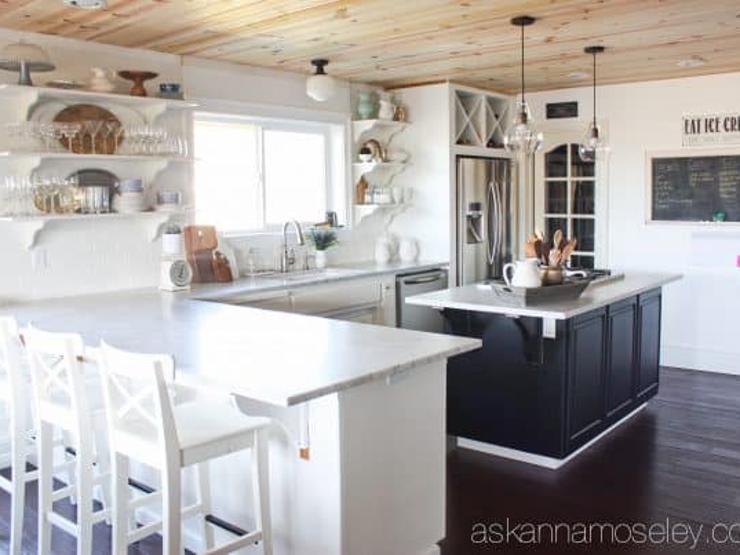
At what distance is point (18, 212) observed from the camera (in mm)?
4000

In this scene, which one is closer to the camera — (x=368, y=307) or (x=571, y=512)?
(x=571, y=512)

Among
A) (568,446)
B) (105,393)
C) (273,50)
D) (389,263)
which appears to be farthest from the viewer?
(389,263)

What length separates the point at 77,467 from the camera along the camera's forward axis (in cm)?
271

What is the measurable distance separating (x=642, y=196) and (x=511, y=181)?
1068 millimetres

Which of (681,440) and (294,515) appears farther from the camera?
(681,440)

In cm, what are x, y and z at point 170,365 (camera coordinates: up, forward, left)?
(-26, 227, 58)

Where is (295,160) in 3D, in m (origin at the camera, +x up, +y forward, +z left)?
(0.86, 5.73, 0.55)

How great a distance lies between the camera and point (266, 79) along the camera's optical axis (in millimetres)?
5298

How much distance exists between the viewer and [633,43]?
181 inches

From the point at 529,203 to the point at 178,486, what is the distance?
5008 millimetres

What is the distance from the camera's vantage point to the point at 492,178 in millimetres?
6372

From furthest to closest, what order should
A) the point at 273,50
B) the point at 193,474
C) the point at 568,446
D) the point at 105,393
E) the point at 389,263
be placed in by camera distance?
the point at 389,263
the point at 273,50
the point at 568,446
the point at 193,474
the point at 105,393

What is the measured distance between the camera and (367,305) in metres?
5.24

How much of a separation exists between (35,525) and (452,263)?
366 cm

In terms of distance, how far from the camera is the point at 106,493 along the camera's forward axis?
3.36 metres

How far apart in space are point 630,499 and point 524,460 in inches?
24.8

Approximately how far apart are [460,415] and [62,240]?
2362 mm

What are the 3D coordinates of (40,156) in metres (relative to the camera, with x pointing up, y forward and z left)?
(0.61, 3.91, 1.66)

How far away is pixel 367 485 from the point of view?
256cm

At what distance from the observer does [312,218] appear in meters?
5.89

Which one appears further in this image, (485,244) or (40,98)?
(485,244)

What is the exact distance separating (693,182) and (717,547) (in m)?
3.57
